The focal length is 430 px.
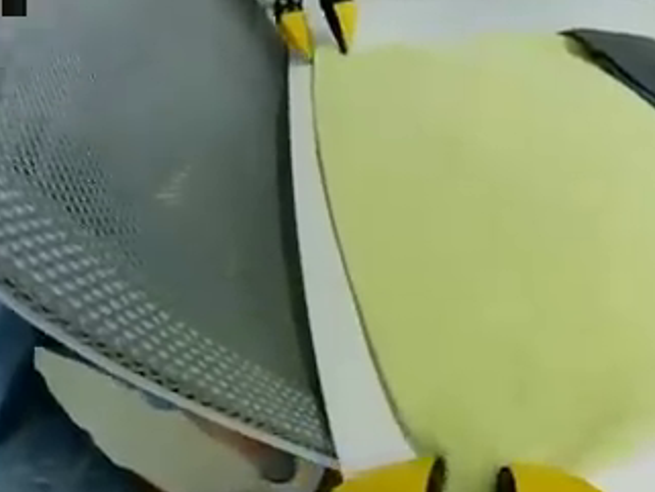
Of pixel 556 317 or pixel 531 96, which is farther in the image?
pixel 531 96

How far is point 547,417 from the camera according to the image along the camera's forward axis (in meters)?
0.116

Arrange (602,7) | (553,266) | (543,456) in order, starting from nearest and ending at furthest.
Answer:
(543,456) → (553,266) → (602,7)

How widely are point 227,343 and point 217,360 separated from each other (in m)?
0.010

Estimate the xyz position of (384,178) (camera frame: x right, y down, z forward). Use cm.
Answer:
(2.8, -3.4, 21.7)

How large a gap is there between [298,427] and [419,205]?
0.114 m

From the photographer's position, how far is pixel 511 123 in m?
0.244

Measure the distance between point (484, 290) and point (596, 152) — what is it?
0.134 m

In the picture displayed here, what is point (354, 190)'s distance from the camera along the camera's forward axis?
0.213 metres

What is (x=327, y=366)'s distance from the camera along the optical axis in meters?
0.149

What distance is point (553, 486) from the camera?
7.9 centimetres

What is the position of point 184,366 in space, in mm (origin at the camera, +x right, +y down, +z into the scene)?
(-39, 30, 108)

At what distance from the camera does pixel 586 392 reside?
0.388 ft

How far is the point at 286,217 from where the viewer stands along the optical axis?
229 mm

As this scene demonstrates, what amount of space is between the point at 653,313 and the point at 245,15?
38.9cm

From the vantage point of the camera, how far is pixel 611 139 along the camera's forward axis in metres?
0.223

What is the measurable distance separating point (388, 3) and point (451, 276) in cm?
46.8

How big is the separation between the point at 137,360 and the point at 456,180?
0.168m

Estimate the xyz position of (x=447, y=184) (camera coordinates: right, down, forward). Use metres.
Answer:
(0.059, -0.031, 0.207)

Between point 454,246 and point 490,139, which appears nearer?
point 454,246

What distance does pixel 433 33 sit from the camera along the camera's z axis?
0.386 meters

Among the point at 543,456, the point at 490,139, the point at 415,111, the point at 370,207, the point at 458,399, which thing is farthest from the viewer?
the point at 415,111

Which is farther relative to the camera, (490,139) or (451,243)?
(490,139)
